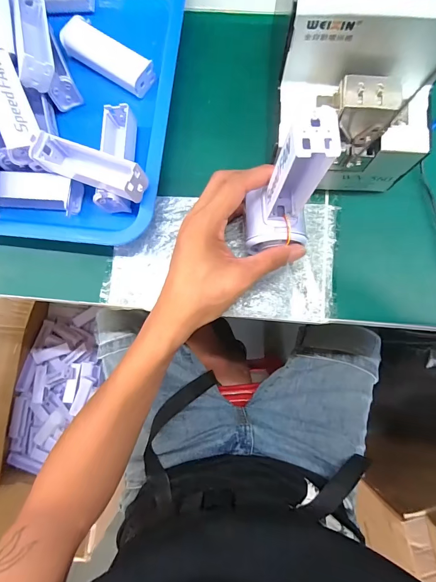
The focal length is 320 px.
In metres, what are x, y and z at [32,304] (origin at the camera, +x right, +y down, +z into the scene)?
(-0.463, 0.035, 0.808)

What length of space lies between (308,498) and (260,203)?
359 mm

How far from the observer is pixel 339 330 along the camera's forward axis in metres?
0.545

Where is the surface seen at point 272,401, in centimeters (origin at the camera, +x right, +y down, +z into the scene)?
(8.8, 17.8, 52.1)

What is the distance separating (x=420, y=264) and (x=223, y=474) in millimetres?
344

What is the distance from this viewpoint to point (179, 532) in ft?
1.068

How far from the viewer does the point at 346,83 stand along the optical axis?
24.6 cm

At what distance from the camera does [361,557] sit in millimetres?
268

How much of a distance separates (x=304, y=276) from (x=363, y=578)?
0.812ft

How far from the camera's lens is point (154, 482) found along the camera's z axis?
413 mm

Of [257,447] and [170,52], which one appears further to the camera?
[257,447]

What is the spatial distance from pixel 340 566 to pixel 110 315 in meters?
0.402

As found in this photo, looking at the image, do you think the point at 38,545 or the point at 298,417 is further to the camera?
the point at 298,417

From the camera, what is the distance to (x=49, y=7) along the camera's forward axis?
0.343 meters

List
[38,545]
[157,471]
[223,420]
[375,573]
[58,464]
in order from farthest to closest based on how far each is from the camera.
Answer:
[223,420] > [157,471] > [58,464] > [38,545] > [375,573]

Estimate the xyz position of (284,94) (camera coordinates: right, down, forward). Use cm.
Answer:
(5.5, -16.4, 27.0)

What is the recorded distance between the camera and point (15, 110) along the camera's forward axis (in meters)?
0.296

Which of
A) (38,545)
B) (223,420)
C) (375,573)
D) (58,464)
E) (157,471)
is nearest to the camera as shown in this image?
(375,573)

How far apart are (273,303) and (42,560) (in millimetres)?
291

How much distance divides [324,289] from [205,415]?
10.33 inches

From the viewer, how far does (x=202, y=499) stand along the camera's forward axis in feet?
1.269

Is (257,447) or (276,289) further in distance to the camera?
(257,447)

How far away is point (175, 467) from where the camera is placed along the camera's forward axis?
17.20 inches
